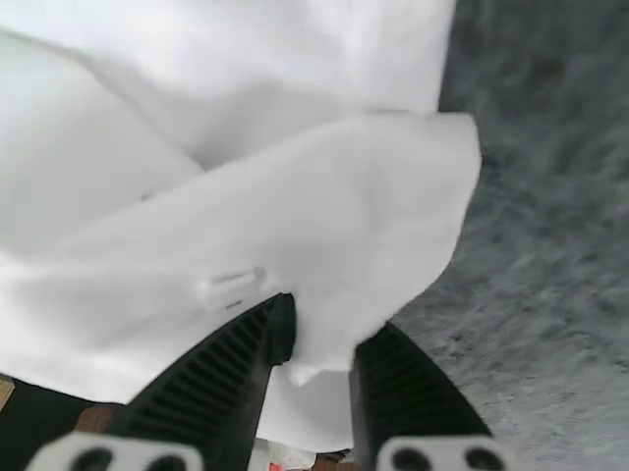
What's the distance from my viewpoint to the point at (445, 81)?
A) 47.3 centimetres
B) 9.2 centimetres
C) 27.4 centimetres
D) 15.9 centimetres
B

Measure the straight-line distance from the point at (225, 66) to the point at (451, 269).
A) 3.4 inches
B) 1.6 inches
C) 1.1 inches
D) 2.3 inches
A

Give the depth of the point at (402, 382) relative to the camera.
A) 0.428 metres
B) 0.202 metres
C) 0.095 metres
C

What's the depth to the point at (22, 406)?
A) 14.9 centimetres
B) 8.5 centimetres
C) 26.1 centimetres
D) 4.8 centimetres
C

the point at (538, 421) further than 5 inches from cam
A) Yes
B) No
A

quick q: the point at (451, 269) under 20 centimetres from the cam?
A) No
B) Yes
B

